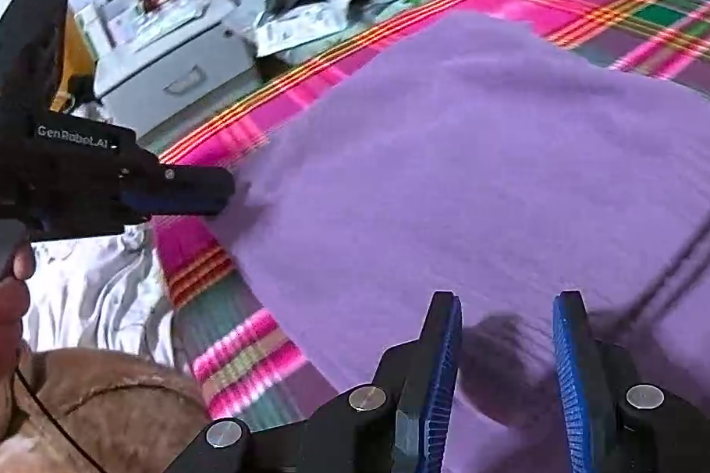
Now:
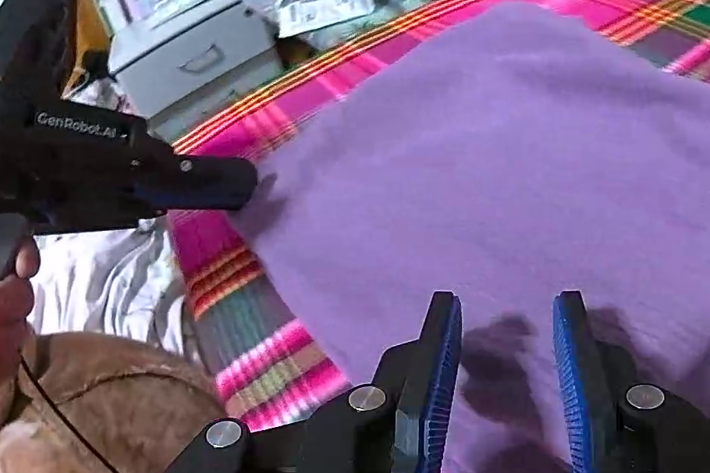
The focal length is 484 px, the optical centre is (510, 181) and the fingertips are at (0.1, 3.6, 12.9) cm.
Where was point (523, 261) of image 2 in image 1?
[488, 260]
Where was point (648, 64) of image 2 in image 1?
[592, 63]
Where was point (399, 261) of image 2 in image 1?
[368, 261]
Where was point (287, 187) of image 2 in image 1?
[261, 194]
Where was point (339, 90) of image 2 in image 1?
[306, 102]
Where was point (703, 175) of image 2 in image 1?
[643, 163]
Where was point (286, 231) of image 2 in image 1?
[262, 237]
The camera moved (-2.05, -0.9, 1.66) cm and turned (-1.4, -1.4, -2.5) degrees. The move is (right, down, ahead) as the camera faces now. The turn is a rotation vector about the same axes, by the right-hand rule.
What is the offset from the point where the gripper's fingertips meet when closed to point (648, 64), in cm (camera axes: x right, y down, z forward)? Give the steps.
Match in image 1: (592, 63)
Lens distortion: too large to triangulate
Estimated depth ≈ 21.2 cm
Right of the camera ≈ 6.4 cm
Down from the camera ≈ -5.4 cm
From the fingertips = (right, down, depth) − fingertips = (6.4, -5.4, 21.2) − (0.1, 3.6, 12.9) = (6.3, -9.0, 8.3) cm
Would closing now pinch that exact spot? no
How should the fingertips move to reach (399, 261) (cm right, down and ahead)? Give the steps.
Match in image 1: (368, 261)
Lens distortion: too large to triangulate
Estimated depth ≈ 18.3 cm
Right of the camera = (x − centre x) × depth ÷ focal length = (399 − 510) × 18.3 ÷ 484 = -4.2 cm
Down from the camera = (y − centre y) × depth ÷ focal length = (261 − 181) × 18.3 ÷ 484 = 3.0 cm
From the fingertips = (right, down, depth) − fingertips = (-4.2, 3.0, 18.3) − (0.1, 3.6, 12.9) = (-4.3, -0.6, 5.4) cm
Would closing now pinch that exact spot? no
